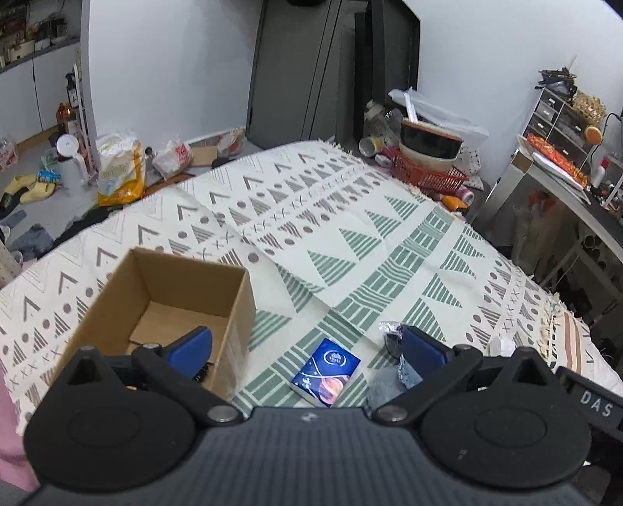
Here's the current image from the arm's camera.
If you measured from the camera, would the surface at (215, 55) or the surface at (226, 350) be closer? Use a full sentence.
Comparing how far the surface at (215, 55) and the surface at (226, 350) are from the camera, the nearer is the surface at (226, 350).
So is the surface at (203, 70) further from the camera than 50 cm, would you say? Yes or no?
Yes
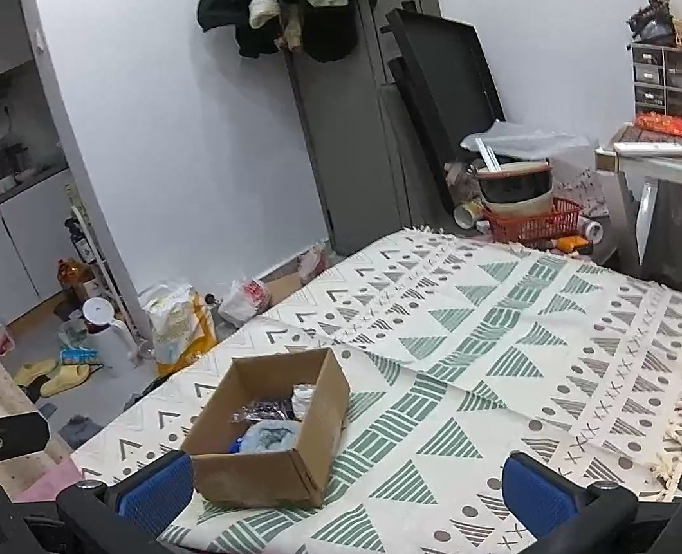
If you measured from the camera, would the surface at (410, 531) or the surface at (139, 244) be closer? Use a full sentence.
Comparing how far the surface at (410, 531) and the surface at (139, 244) are from the camera, the nearer is the surface at (410, 531).
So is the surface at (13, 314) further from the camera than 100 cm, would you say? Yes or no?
Yes
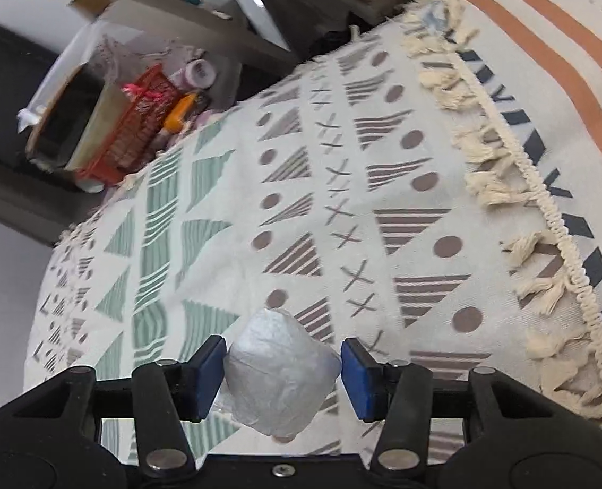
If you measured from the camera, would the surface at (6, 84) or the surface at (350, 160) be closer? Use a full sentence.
Comparing how far the surface at (6, 84) and the surface at (350, 160) are from the camera, the nearer is the surface at (350, 160).
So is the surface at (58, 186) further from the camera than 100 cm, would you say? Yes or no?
No
